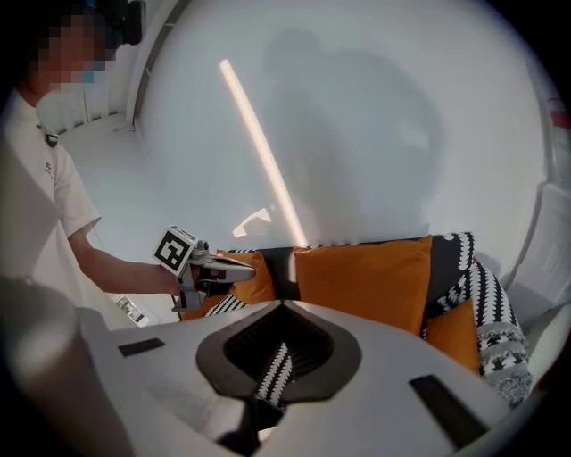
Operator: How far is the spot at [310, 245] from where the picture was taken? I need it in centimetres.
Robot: Approx. 68.9 cm.
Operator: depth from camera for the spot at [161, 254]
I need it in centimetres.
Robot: Approx. 18.2 cm.
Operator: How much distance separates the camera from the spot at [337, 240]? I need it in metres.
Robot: Approx. 0.601 m.
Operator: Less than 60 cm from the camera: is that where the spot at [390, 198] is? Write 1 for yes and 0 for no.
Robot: 1
